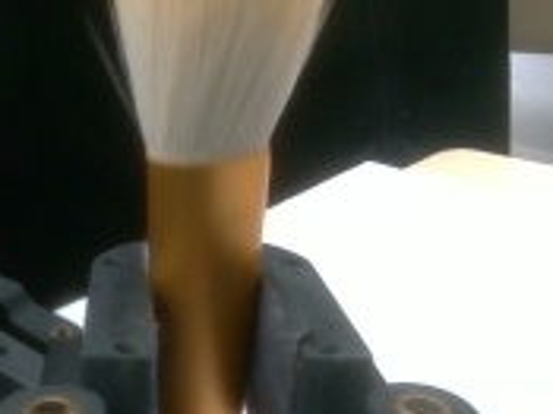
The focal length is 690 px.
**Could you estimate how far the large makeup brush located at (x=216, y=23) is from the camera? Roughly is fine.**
7 centimetres

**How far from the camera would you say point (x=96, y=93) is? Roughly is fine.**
104 centimetres

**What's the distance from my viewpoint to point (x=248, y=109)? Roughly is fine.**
8 centimetres

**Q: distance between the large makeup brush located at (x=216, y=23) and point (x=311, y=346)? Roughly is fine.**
4 centimetres

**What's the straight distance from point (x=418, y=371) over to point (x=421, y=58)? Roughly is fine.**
113 centimetres

